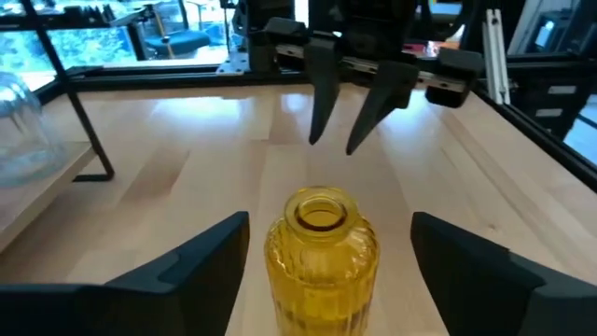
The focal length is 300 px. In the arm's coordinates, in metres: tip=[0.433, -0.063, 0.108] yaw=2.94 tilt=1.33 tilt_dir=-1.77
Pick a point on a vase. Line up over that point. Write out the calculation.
Vase: at (321, 252)
Where the gripper would land: (327, 260)
Gap right in the picture ≈ -0.003 m
Gap up in the picture ≈ 0.004 m
Picture right, in the arm's axes = (cos(yaw), sin(yaw)) = (cos(2.94), sin(2.94)) = (-0.980, 0.200)
Picture up, in the arm's axes = (-sin(yaw), cos(yaw)) = (-0.200, -0.980)
Move = gap right × picture right + gap up × picture up = -0.003 × (-0.980, 0.200) + 0.004 × (-0.200, -0.980) = (0.002, -0.005) m
Target = tip + move = (0.433, -0.063) + (0.002, -0.005) = (0.435, -0.068) m
Length of the move = √(0.002² + (-0.005)²) = 0.005 m
Lined up to begin with (within 0.02 m)? 0.005 < 0.02, so yes
